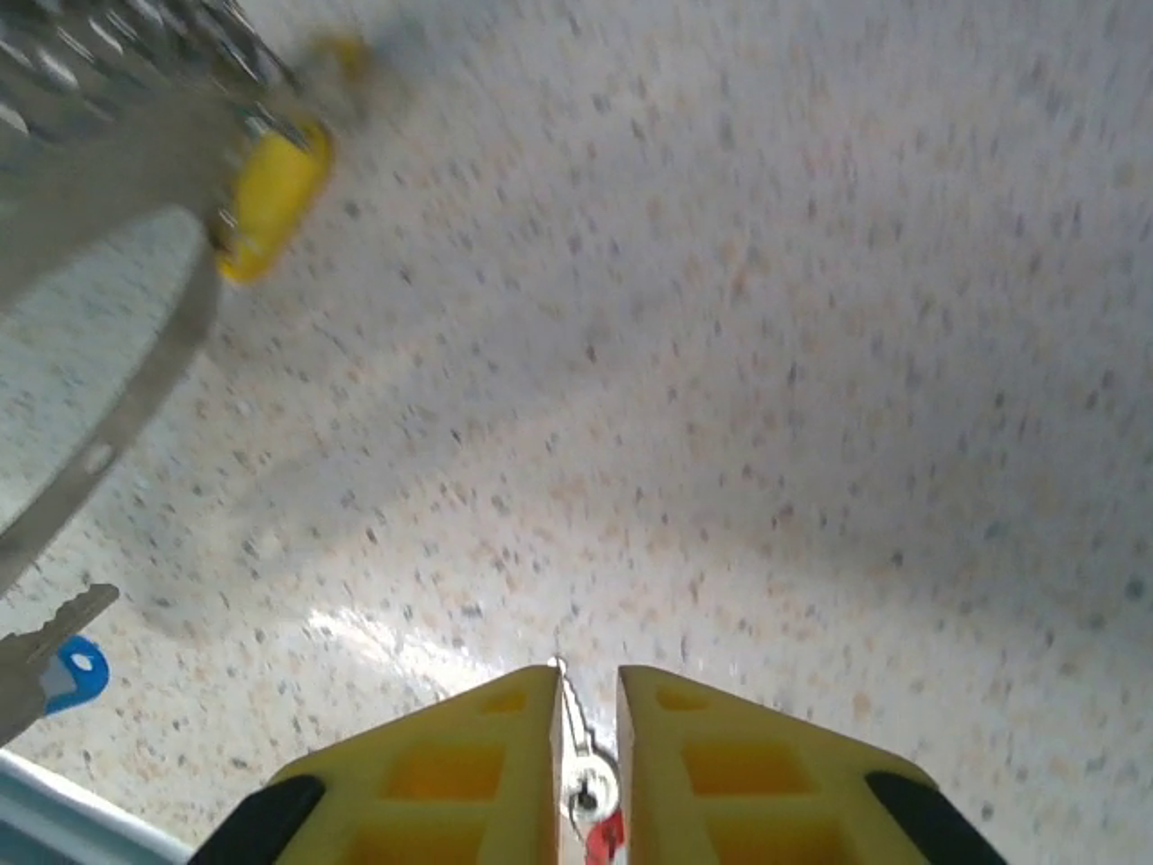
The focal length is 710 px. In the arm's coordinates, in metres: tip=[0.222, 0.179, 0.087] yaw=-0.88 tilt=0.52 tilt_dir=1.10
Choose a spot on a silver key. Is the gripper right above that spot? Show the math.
Silver key: at (590, 775)
Spot straight below the gripper: (662, 589)
Offset right in the picture ~ -0.019 m
Offset up in the picture ~ -0.047 m
Picture right, in the arm's axes = (cos(yaw), sin(yaw)) = (cos(-0.88), sin(-0.88)) = (0.637, -0.771)
Picture up, in the arm's axes = (-sin(yaw), cos(yaw)) = (0.771, 0.637)
Move = offset right * picture right + offset up * picture up = -0.019 * (0.637, -0.771) + (-0.047) * (0.771, 0.637) = (-0.048, -0.015) m
New position = tip + move = (0.222, 0.179) + (-0.048, -0.015) = (0.174, 0.164) m
Distance to move = sqrt((-0.048)**2 + (-0.015)**2) = 0.050 m
Lined up (within 0.02 m)? 0.050 >= 0.02, so no
